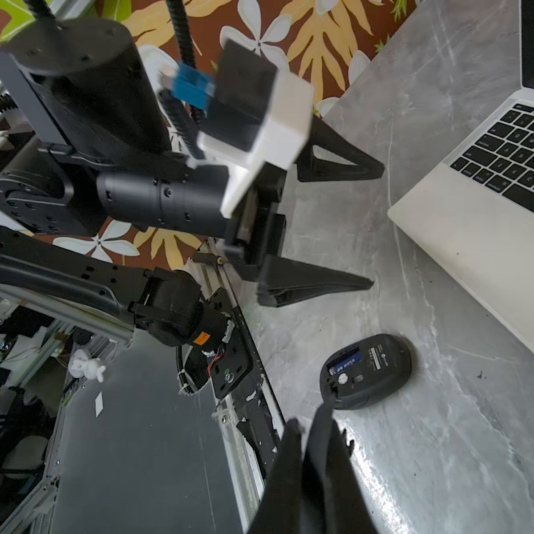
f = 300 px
**longest dimension the black mouse
A) 51 mm
B) 100 mm
C) 26 mm**
B

